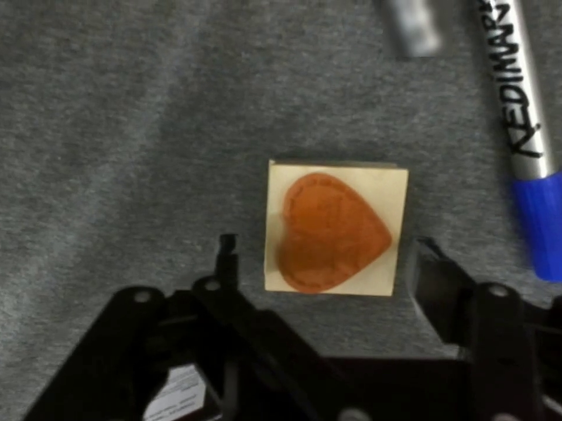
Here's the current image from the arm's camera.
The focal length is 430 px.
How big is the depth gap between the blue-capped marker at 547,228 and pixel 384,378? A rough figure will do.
About 3 inches
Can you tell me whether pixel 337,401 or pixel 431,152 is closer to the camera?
Pixel 337,401
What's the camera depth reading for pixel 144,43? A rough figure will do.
About 6 inches
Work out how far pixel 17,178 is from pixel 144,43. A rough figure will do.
About 3 inches
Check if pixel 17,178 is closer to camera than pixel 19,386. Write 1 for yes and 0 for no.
1
